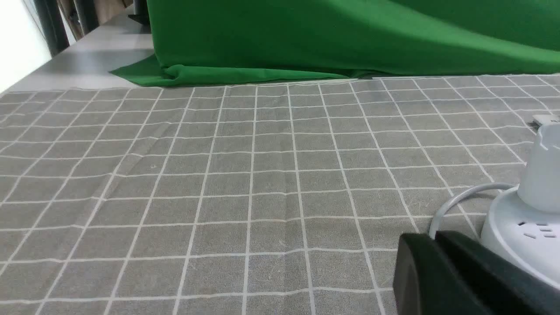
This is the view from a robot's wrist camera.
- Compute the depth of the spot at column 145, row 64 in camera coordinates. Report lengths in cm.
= 66.3
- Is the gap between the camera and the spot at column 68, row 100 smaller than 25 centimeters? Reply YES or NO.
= NO
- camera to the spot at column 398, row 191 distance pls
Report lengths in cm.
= 37.0
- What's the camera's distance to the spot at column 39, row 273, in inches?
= 12.2
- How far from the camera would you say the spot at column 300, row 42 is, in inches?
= 23.2
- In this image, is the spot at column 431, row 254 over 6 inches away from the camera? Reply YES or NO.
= NO
